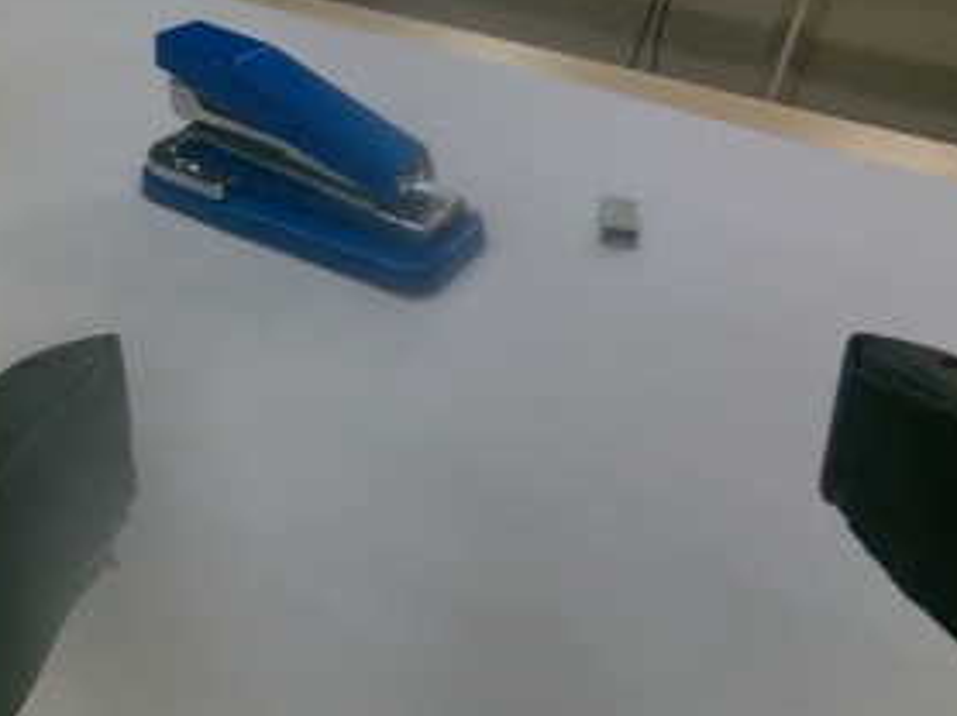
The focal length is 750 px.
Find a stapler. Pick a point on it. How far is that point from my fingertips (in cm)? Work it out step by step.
Where the fingertips would meet: at (467, 355), depth ~ 11.2 cm
Stapler: at (284, 166), depth ~ 26.9 cm
Ahead = object depth - fingertip depth = 26.9 - 11.2 = 15.7 cm
Right of the fingertips ~ -5.4 cm
Down from the fingertips ~ -5.9 cm
Distance = sqrt(ahead**2 + right**2 + down**2) = sqrt(15.7**2 + (-5.4)**2 + (-5.9)**2) = 17.6 cm
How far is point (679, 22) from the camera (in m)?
1.346
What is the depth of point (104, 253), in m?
0.263
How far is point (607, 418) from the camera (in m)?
0.208
